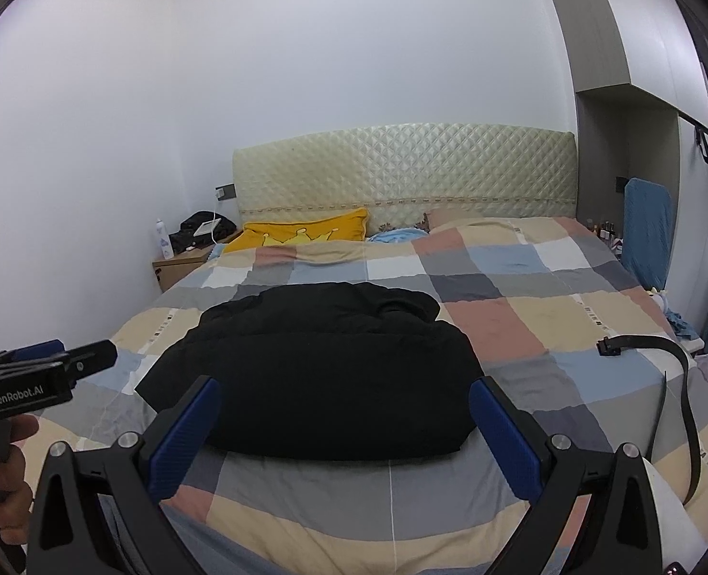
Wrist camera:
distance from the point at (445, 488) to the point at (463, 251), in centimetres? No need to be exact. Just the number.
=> 81
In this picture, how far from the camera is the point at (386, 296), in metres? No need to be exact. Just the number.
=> 0.52
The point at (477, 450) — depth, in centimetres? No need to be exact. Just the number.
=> 34
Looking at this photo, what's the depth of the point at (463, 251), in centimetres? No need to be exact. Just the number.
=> 97
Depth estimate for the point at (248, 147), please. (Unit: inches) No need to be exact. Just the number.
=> 54
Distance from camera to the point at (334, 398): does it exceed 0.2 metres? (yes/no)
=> Yes.
